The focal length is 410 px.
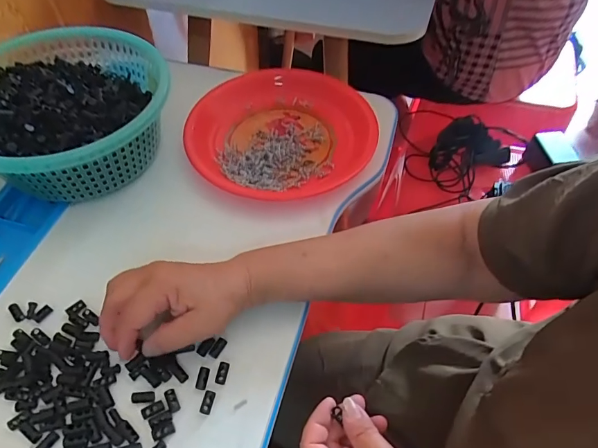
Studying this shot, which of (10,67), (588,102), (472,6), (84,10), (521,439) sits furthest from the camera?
(588,102)

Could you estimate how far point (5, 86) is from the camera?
480 millimetres

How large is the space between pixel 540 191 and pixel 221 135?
0.416 metres

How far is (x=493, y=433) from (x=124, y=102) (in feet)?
1.672

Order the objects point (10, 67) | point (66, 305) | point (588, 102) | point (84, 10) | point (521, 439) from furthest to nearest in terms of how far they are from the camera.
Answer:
point (588, 102), point (84, 10), point (10, 67), point (66, 305), point (521, 439)

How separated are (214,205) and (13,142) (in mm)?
215

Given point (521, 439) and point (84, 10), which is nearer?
point (521, 439)

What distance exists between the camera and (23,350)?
34.7cm

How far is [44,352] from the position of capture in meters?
0.346

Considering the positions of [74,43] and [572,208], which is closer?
[572,208]

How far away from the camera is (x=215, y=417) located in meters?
0.319

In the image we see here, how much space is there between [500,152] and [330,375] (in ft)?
1.970

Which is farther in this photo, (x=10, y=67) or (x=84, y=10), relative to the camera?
(x=84, y=10)

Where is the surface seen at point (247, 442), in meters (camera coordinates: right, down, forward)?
(-0.041, 0.175, 0.309)

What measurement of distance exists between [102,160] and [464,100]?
0.806 m

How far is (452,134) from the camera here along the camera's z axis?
0.829 m

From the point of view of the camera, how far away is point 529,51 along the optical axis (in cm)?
85.9

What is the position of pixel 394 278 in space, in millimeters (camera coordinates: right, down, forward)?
(84, 50, 365)

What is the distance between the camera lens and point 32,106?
0.442 m

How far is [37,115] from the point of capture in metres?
0.432

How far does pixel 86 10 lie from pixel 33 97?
1.204 feet

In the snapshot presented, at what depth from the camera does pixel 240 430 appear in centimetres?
31.4

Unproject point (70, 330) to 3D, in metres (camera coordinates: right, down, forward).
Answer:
(-0.214, 0.100, 0.360)
